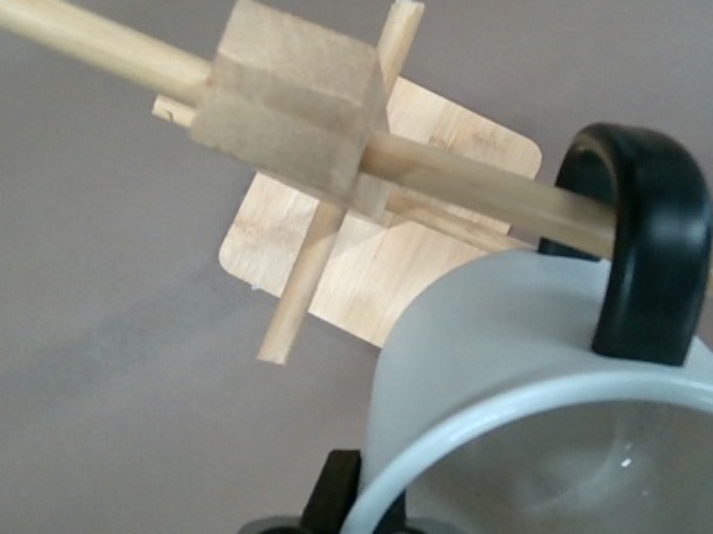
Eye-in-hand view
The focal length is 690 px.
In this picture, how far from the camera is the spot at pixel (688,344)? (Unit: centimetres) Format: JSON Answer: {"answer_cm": 11.2}
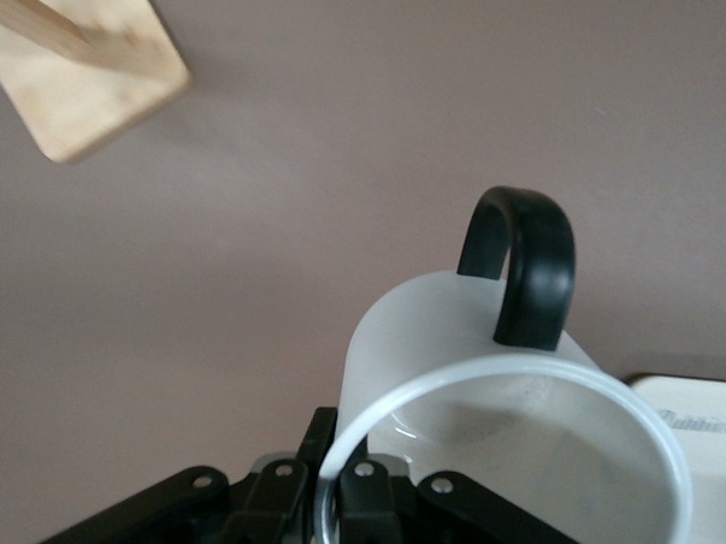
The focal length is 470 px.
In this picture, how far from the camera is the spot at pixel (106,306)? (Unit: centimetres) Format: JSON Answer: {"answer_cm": 46.1}
